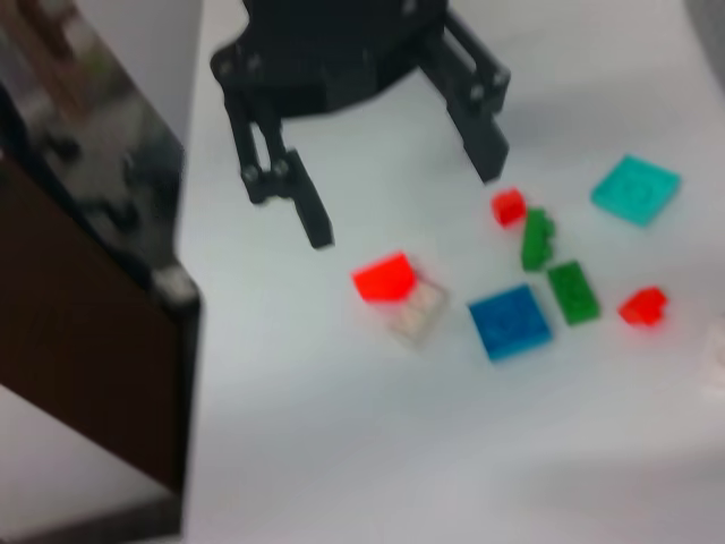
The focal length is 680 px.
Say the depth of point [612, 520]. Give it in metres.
0.279 metres
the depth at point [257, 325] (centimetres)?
38.7 centimetres
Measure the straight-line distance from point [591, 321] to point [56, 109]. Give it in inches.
73.6 inches
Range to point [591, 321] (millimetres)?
328 millimetres
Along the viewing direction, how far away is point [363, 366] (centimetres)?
35.2 centimetres
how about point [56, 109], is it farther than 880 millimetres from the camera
Yes
